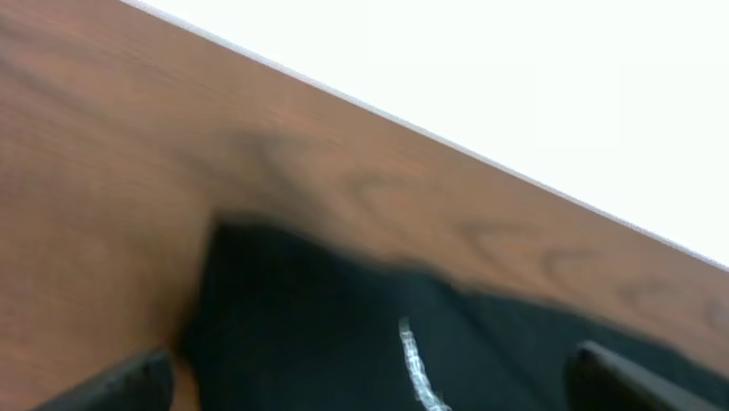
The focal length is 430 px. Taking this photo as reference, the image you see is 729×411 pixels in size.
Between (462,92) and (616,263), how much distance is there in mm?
262

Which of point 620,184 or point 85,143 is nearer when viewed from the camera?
point 85,143

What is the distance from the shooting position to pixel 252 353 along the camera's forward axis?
0.252m

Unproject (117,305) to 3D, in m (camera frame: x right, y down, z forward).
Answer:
(-0.138, 0.056, 0.236)

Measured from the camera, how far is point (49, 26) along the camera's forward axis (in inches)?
12.17

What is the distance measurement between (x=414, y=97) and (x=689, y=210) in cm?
33.3

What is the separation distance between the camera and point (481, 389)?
12.02 inches

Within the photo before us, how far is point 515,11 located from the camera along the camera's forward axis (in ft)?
1.031

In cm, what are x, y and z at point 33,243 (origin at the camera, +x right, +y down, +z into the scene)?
(-18.3, 2.1, 23.4)

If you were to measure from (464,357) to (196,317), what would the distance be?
0.191 m

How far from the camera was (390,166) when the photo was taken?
1.257 ft

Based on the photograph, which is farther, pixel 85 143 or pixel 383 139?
pixel 383 139

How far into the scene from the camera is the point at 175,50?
1.137 ft

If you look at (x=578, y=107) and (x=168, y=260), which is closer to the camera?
(x=168, y=260)

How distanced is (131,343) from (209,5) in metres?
0.261

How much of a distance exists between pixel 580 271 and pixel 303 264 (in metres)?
0.290

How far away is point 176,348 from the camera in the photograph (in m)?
0.237

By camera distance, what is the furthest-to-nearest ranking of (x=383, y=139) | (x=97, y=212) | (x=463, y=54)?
1. (x=383, y=139)
2. (x=463, y=54)
3. (x=97, y=212)

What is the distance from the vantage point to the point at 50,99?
0.282 meters

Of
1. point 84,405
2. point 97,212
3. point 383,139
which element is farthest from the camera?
point 383,139

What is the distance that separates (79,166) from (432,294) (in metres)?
0.257

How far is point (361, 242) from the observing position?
32.8 centimetres

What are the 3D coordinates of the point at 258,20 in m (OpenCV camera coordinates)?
(-0.085, -0.150, 0.348)
